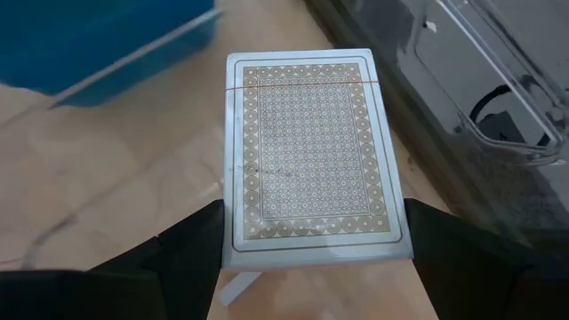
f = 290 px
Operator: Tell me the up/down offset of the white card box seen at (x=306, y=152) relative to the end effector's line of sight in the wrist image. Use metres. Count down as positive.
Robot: -0.021
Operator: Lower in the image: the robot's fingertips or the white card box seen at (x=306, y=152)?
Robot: the robot's fingertips
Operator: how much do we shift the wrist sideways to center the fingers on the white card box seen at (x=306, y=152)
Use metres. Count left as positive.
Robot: 0.003
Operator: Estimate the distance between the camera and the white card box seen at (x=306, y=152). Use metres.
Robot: 0.107
